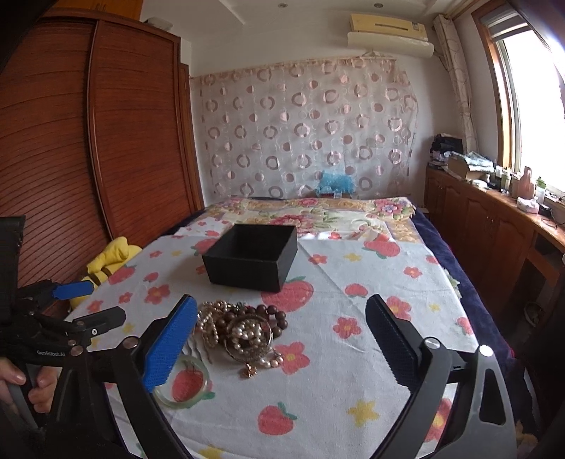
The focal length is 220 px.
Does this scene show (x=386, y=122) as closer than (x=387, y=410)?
No

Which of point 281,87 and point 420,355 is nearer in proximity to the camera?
point 420,355

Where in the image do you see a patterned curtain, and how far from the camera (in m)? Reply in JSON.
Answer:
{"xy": [307, 130], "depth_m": 1.943}

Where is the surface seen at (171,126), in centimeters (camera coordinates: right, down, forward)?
(-71.0, -72.0, 114.7)

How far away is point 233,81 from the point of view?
5.965 feet

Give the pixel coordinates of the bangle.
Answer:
(184, 382)

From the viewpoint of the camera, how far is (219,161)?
224.6cm

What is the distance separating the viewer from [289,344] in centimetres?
23.7

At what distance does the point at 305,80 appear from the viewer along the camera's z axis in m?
1.705

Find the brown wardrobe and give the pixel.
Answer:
(71,141)

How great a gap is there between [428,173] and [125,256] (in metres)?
2.447

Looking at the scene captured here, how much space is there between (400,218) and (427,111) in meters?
1.415

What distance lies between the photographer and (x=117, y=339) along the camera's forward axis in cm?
23.0

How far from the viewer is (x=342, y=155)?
6.571 ft

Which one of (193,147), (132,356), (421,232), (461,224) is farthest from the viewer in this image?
(193,147)

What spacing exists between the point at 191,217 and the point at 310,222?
0.764 metres

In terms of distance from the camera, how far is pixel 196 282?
361 millimetres

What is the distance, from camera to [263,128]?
200.1 cm

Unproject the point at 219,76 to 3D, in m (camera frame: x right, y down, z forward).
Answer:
(-0.675, -1.753, 1.803)

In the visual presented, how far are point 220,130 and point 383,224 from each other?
1.895 meters
